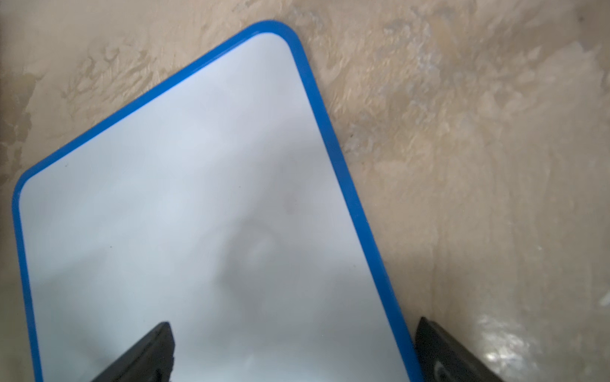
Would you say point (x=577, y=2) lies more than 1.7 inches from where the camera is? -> yep
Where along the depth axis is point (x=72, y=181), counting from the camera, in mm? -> approx. 158 millimetres
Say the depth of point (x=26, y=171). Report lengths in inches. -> approx. 6.7 inches
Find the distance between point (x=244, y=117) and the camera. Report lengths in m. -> approx. 0.129 metres
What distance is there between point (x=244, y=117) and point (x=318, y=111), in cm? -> approx. 3.9 centimetres
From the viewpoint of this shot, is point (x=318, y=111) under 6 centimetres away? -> nope
